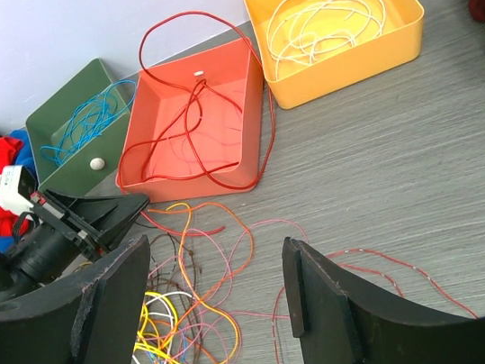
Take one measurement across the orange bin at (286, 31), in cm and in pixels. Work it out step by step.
Actual size ~ 21.5 cm
Opposite edges: (260, 50), (419, 50)
Apparent size = 419 - 260 = 159 px
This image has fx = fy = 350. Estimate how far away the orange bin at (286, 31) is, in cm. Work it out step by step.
Distance = focal length * actual size / apparent size = 350 * 21.5 / 159 = 47.3 cm
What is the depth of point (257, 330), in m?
0.372
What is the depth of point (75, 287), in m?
0.090
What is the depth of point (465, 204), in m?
0.335
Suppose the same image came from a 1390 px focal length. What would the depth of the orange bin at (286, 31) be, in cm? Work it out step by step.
Distance = focal length * actual size / apparent size = 1390 * 21.5 / 159 = 188.0 cm
